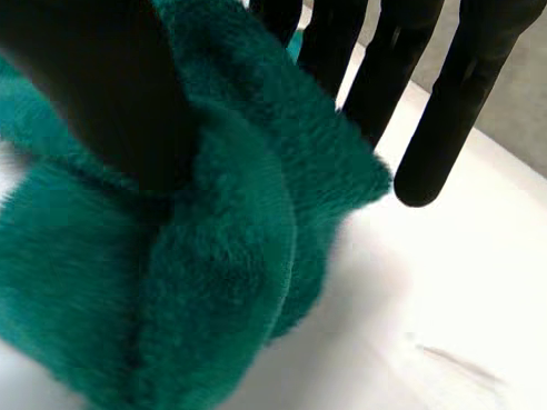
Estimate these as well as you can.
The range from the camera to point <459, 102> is 13.0 centimetres.
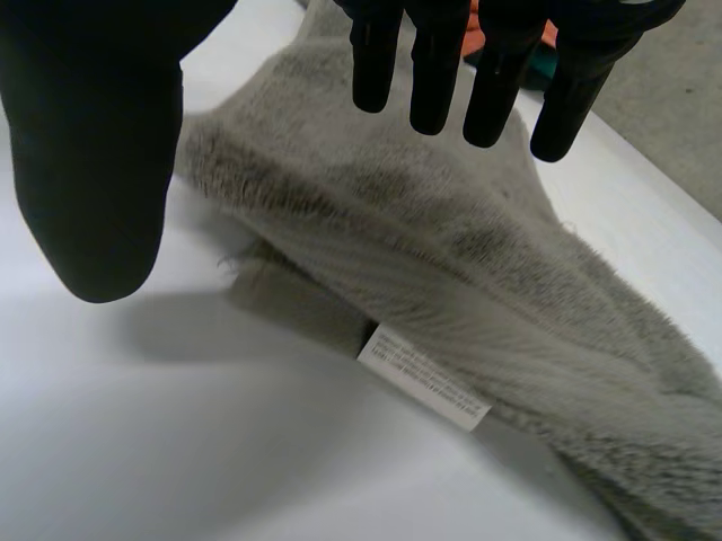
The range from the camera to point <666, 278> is 33.4 centimetres.
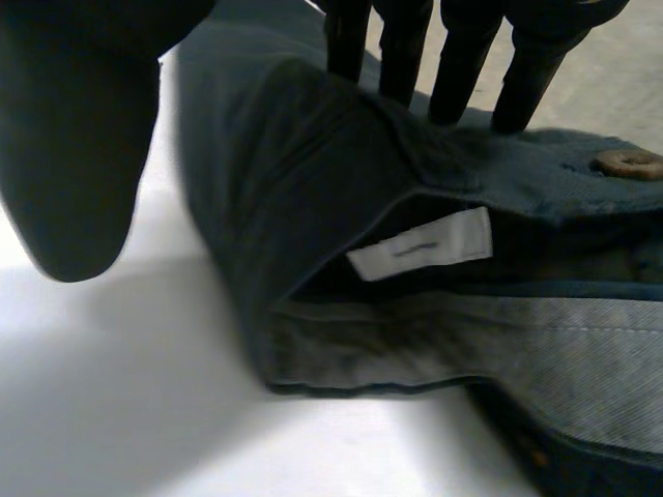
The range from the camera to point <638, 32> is 57.3 centimetres.
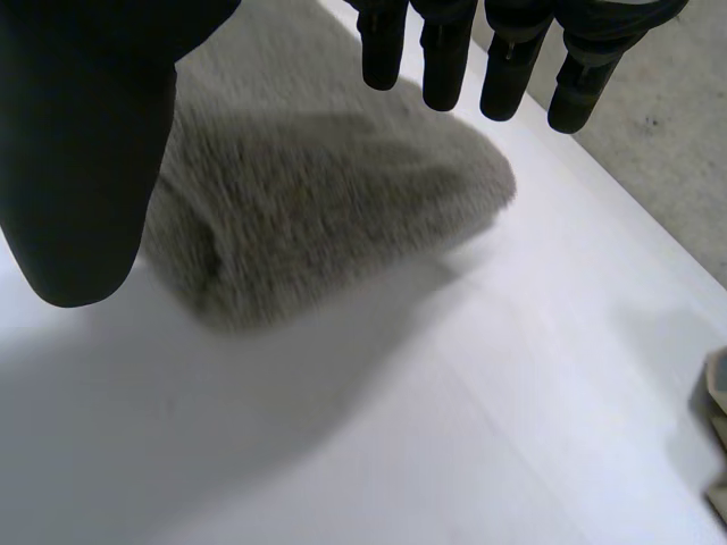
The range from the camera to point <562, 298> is 27.1 centimetres.
